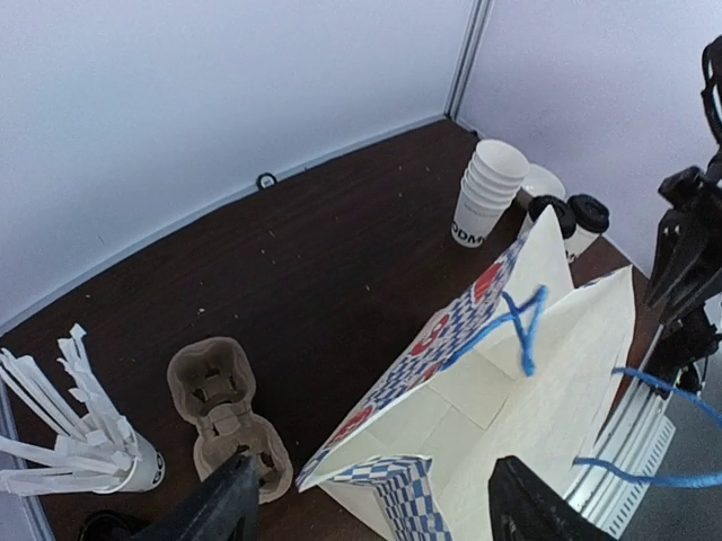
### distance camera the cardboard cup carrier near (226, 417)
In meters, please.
0.397m.

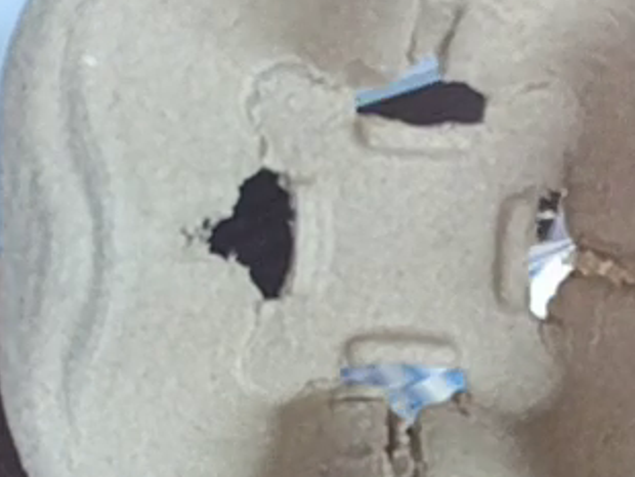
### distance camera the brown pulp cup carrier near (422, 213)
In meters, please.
0.104m.

